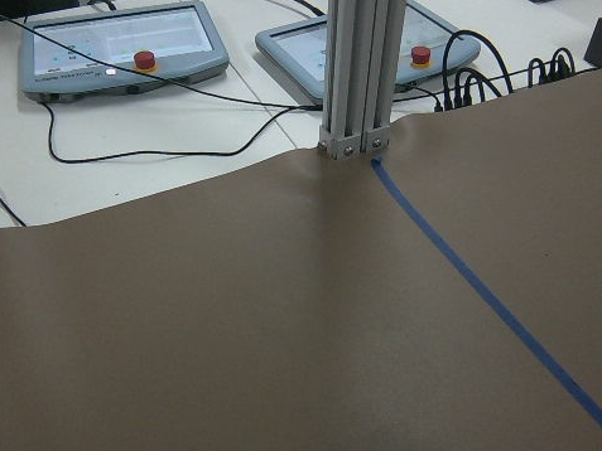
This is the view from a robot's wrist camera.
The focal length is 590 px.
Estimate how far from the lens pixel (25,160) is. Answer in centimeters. 75.7 cm from the camera.
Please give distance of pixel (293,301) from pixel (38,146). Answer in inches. Straight line: 19.5 in.
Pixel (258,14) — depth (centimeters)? Pixel (258,14) sits about 105.9 cm away.
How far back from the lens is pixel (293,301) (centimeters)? About 45.7 cm.
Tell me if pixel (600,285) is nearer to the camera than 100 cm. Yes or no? yes
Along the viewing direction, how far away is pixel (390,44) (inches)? About 20.5 in.
